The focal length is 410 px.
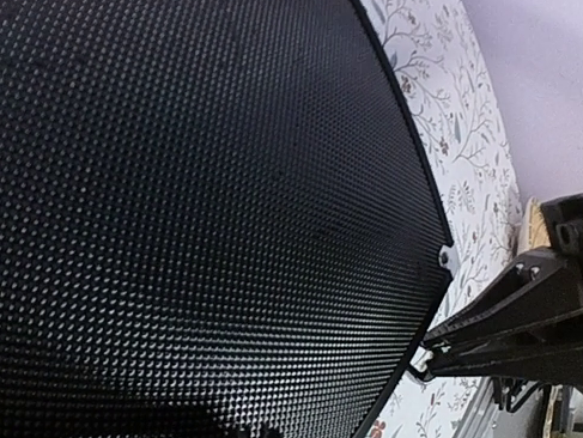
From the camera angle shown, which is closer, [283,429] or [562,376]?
[283,429]

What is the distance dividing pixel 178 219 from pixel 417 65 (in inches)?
12.50

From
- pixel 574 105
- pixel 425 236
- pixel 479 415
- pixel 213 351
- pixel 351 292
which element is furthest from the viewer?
pixel 574 105

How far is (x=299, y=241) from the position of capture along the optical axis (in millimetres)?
118

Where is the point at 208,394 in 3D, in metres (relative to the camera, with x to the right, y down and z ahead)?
(-0.019, 0.042, 0.090)

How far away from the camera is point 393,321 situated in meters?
0.15

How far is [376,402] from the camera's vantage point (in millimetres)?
135

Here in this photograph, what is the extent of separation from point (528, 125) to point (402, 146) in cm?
49.2

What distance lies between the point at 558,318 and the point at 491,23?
52.0cm

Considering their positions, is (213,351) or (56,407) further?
(213,351)

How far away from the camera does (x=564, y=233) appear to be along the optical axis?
0.15 m

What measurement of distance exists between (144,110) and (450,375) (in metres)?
0.17

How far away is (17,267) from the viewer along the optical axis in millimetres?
64

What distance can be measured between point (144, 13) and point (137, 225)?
0.05 m

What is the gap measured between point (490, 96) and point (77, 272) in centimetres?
57.6

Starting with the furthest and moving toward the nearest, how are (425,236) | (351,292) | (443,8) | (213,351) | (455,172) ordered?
1. (443,8)
2. (455,172)
3. (425,236)
4. (351,292)
5. (213,351)

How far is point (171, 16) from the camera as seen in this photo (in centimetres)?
9.5

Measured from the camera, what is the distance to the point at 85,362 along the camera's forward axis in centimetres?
7.1

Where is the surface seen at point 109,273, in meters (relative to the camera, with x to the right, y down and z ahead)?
(-0.037, 0.011, 0.078)

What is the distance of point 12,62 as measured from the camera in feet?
0.22

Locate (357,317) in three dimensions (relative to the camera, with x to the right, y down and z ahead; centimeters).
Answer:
(2.2, 3.3, 13.2)

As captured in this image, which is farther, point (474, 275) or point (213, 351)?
point (474, 275)

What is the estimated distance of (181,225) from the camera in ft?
0.30
